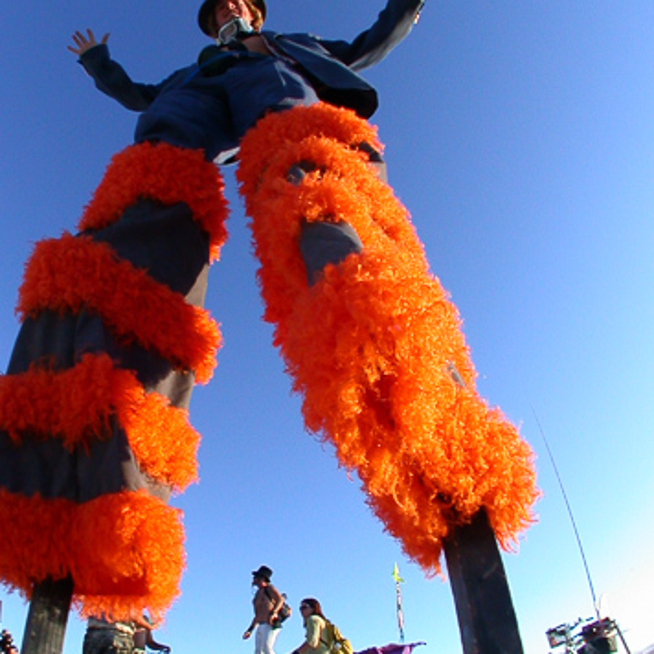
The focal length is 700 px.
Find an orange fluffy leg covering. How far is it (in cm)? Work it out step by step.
Position in the image: (103, 395)
Edges: (26, 594), (166, 146)
Span in the image = sqrt((166 - 26)**2 + (594 - 146)**2) = 469 px
Physical span ~ 118.1 cm
Depth = focal length * physical span / span in the image = 700 * 118.1 / 469 = 176.3 cm
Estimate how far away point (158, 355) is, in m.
1.972
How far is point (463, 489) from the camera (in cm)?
123.7
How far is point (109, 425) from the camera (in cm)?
170.8
